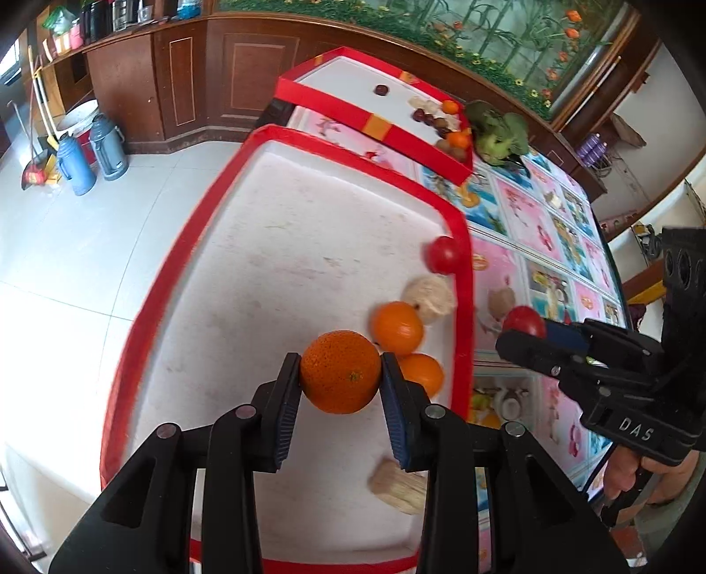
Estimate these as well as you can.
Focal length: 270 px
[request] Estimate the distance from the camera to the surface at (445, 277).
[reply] around 22.6 centimeters
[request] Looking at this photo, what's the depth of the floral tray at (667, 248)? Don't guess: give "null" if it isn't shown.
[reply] null
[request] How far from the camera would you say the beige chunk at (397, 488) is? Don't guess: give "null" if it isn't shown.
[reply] around 12.3 centimeters
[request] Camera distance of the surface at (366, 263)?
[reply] around 20.5 centimeters
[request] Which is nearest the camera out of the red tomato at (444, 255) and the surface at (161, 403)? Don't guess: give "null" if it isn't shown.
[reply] the surface at (161, 403)
